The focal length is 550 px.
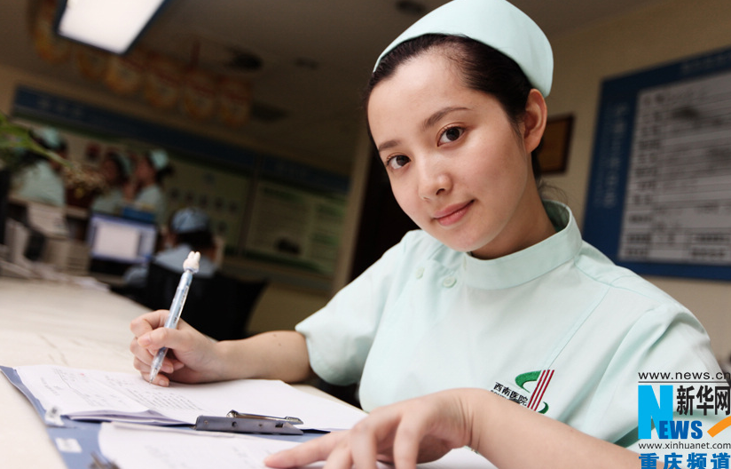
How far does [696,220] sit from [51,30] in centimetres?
385

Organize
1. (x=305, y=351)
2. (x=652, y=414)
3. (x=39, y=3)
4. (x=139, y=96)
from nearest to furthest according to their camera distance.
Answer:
(x=652, y=414) → (x=305, y=351) → (x=39, y=3) → (x=139, y=96)

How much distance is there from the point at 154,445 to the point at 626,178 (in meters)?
2.75

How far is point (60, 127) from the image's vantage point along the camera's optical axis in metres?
5.65

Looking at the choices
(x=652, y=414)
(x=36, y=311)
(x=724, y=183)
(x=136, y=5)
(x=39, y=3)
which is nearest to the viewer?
(x=652, y=414)

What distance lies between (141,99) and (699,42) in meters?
5.18

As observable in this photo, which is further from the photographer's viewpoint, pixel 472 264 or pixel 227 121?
pixel 227 121

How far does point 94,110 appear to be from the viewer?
5819mm

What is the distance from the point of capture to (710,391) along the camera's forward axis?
0.56 meters

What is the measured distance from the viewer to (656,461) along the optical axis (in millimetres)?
517

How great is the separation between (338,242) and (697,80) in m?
5.24

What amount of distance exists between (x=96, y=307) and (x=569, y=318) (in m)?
1.51

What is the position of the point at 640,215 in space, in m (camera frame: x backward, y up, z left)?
(-2.65, 0.09, -1.31)

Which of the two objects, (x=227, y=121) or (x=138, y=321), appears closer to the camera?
(x=138, y=321)

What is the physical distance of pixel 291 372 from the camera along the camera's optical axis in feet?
3.28

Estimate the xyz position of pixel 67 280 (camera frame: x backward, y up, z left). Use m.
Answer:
(-2.49, -0.20, 1.33)

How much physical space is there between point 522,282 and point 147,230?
412cm

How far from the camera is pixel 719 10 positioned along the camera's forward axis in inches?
99.8

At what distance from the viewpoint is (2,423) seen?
51 centimetres

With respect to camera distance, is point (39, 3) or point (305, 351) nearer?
point (305, 351)

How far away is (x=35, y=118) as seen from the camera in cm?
557

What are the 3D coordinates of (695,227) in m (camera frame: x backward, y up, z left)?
(-2.41, 0.03, -1.44)

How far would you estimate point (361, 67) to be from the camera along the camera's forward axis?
430cm
